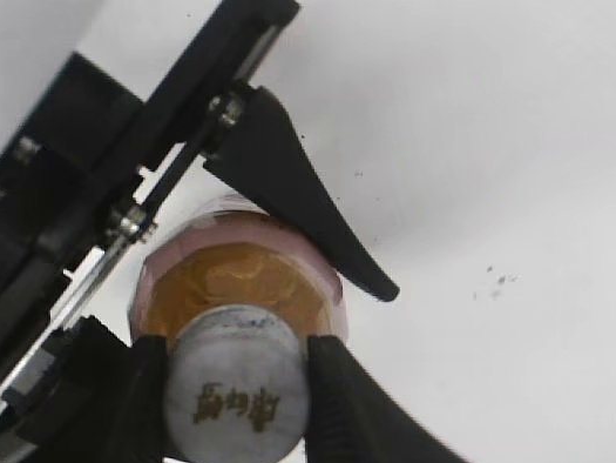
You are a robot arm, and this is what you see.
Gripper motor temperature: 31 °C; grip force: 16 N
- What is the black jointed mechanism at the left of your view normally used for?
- It is normally used for gripping and holding objects.
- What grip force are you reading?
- 16 N
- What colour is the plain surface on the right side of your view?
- Whitish grey
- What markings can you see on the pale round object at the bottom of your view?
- It has dark brownish marks that look a bit like blurry lettering.
